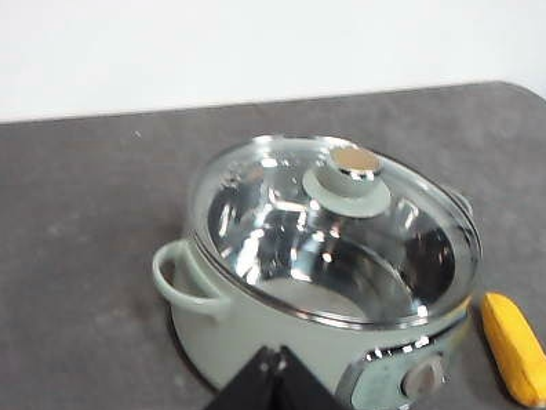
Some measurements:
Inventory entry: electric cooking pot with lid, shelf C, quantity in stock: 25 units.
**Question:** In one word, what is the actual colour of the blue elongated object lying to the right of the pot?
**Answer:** Yellow.

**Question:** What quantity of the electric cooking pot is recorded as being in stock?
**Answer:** The recorded quantity in stock is 25 units.

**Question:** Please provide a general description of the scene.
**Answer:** A pale greenish pot with a transparent lid and a control dial on its front stands on a dark grey surface. An elongated, banana-like object lies to its right, and a pale wall is visible behind. Part of a black gripper appears at the bottom edge of the image.

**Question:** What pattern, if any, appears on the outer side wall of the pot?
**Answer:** None; it is plain.

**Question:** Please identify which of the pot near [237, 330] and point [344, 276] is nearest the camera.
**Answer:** Closer: the pot near [237, 330]

